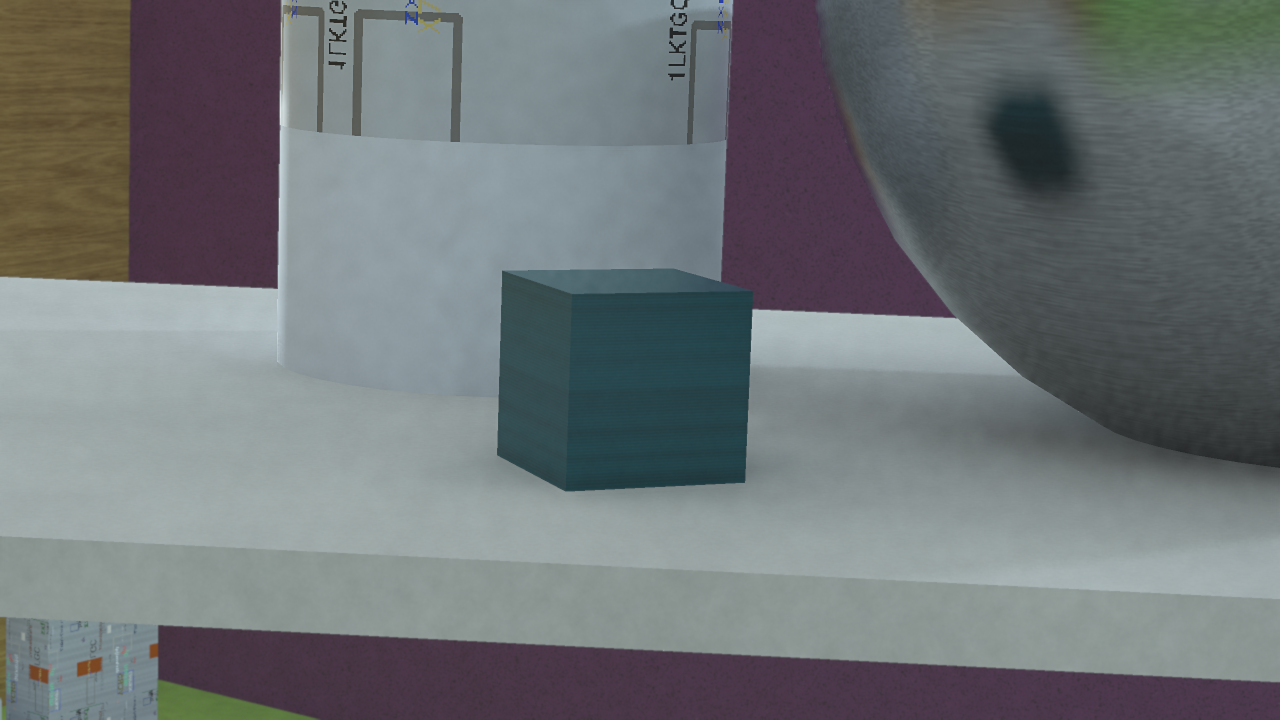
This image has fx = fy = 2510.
1. What is the direct line distance between pixel 763,701 and the block at 624,377?
Approximately 364.4 centimetres
2. Could you estimate how far pixel 150,367 is from the camera?
Approximately 41.4 centimetres
3. Estimate the distance from the camera to the block at 624,377.
Approximately 32.5 centimetres
4. Which one is less deep in the scene, pixel 763,701 or pixel 658,476?
Pixel 658,476
5. Check whether pixel 279,359 lies at a greater depth than pixel 909,666. True or false?
False
6. Which lies at the greater depth: pixel 624,577 or pixel 515,364?
Pixel 515,364
7. Pixel 279,359 and pixel 150,367: distance?
Approximately 2.2 centimetres
